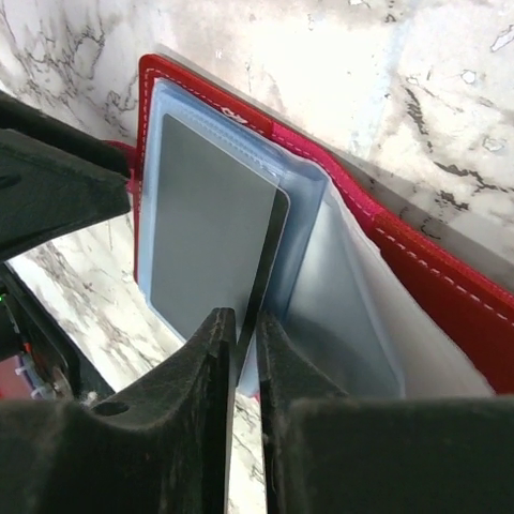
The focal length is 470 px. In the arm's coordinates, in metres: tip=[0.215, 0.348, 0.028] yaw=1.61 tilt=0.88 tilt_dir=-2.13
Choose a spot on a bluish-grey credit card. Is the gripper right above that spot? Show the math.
Bluish-grey credit card: at (206, 229)
Going straight down, the gripper lands at: (275, 303)
Offset right in the image ≈ -0.018 m
Offset up in the image ≈ 0.026 m
Image right, in the arm's axes = (cos(yaw), sin(yaw)) = (cos(1.61), sin(1.61)) = (-0.039, 0.999)
Image up, in the arm's axes = (-sin(yaw), cos(yaw)) = (-0.999, -0.039)
Move = offset right × image right + offset up × image up = -0.018 × (-0.039, 0.999) + 0.026 × (-0.999, -0.039) = (-0.025, -0.019) m
Goal = tip + move = (0.215, 0.348) + (-0.025, -0.019) = (0.190, 0.329) m
Distance to move = √((-0.025)² + (-0.019)²) = 0.031 m
Lined up (within 0.02 m)? 0.031 ≥ 0.02, so no
